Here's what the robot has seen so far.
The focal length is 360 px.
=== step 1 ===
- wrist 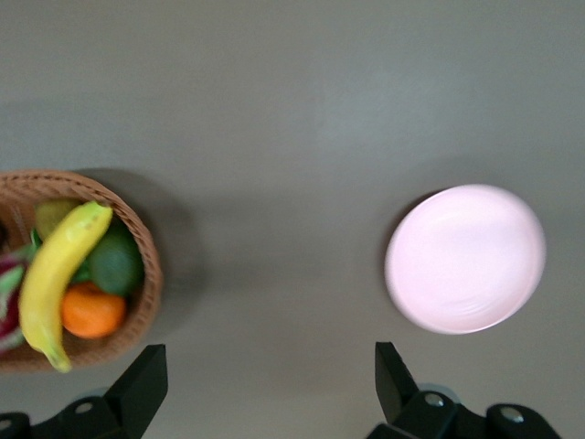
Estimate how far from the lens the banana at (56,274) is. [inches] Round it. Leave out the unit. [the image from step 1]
15
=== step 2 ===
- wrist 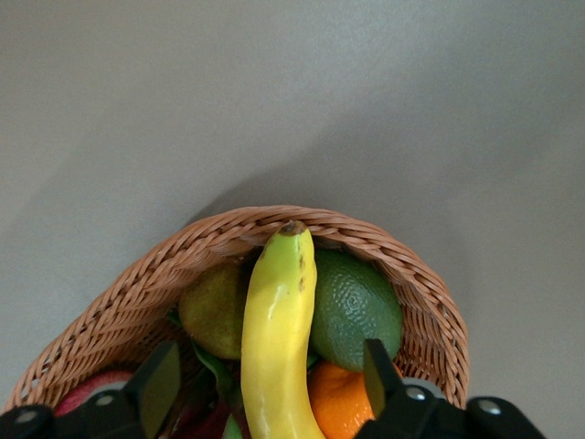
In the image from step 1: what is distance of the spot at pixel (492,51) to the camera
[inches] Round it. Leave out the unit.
17
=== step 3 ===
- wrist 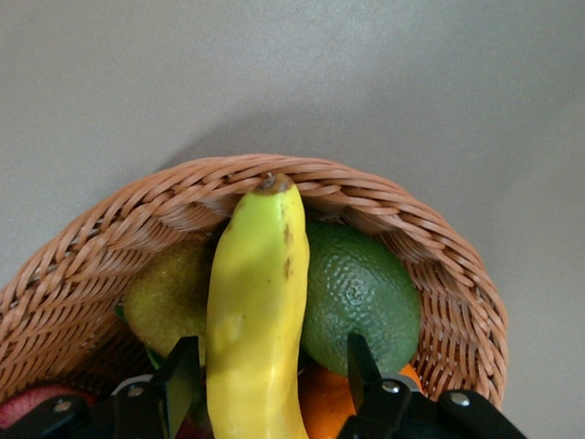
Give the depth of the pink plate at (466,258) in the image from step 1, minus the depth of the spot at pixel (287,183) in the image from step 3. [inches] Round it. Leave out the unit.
13
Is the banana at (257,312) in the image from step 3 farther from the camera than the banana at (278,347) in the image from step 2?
Nope
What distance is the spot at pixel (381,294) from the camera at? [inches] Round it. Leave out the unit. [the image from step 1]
19
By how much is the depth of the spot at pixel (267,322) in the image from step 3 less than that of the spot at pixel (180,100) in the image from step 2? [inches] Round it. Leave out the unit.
5
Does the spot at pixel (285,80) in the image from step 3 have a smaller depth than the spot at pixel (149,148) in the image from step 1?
Yep
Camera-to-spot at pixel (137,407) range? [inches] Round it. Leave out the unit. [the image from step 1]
5
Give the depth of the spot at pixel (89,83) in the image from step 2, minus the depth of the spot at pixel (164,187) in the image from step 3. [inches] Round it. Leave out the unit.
4
